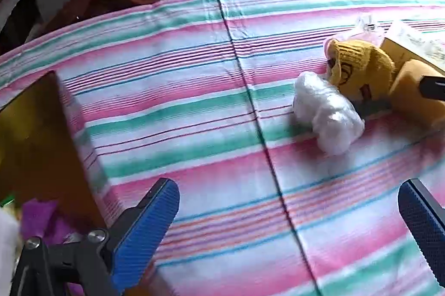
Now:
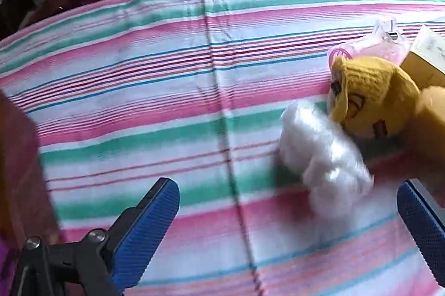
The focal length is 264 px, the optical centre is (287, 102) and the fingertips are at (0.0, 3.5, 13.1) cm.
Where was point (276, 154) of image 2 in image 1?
[291, 113]
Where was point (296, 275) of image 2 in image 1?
[313, 200]
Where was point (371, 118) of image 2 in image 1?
[358, 83]
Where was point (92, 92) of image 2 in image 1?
[135, 77]
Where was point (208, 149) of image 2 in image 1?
[238, 113]
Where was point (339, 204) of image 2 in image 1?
[341, 142]
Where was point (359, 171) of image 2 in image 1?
[353, 115]
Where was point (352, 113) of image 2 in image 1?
[344, 79]
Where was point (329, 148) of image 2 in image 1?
[330, 99]
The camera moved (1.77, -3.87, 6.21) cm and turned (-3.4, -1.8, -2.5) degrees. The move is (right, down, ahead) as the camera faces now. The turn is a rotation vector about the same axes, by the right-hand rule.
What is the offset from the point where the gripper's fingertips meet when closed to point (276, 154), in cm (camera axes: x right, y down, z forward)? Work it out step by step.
Same point in image 1: (291, 113)
Lens distortion: small
Corrected for the turn = (291, 113) rotated by (3.4, 1.8, 2.5) degrees = (299, 98)
Parallax in y = 98 - 154 = -56 px
Pixels from centre = 98 - 102 = -4 px
Depth = (focal length * move down - pixels from centre * move ahead) / parallax = (264 * (-3.87) - (-4) * 6.21) / (-56) = (-1021.68 - (-24.84)) / (-56) = -996.84 / (-56) = 17.8 cm
Right of the camera = (x - centre x) * depth / focal length = (276 - 287) * 17.8 / 264 = -0.7 cm
Down from the camera = (y - centre y) * depth / focal length = (154 - 102) * 17.8 / 264 = 3.5 cm
From the fingertips = (right, down, depth) - fingertips = (-0.7, 3.5, 17.8) - (0.0, 3.5, 13.1) = (-0.7, 0.0, 4.7) cm
Is that point where the fingertips would close? no
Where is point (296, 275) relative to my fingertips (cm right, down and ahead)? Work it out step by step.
Same point in image 1: (313, 200)
Lens distortion: too large to triangulate
Depth by eye ≈ 13.3 cm
Right of the camera ≈ 0.5 cm
Down from the camera ≈ 10.4 cm
From the fingertips = (right, down, depth) - fingertips = (0.5, 10.4, 13.3) - (0.0, 3.5, 13.1) = (0.5, 6.9, 0.2) cm
Is that point where the fingertips would close? no
